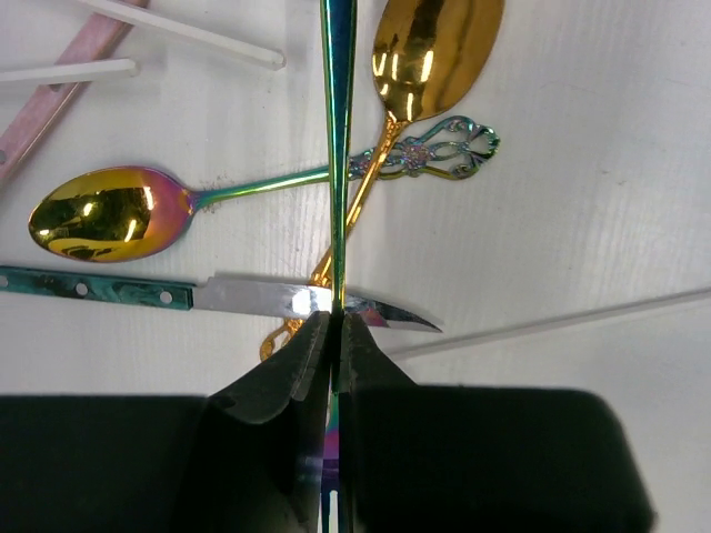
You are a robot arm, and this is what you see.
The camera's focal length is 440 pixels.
The teal handle seen at (111, 290) sits 21 cm from the camera.
Of pixel (500, 247) and the gold spoon seen at (433, 44), the one with the larger depth is pixel (500, 247).
Relative to the camera, the pink handle seen at (56, 94) sits at a depth of 19 cm.
In camera coordinates, pixel (167, 48) has a depth of 19 cm.
A string stretched from the pink handle seen at (56, 94) to pixel (642, 390) would measure 30 cm.
The straight-line distance between pixel (500, 247) and the iridescent spoon seen at (106, 211) is 17 cm.
Along the camera's viewing axis, pixel (619, 238) is 18 cm out.
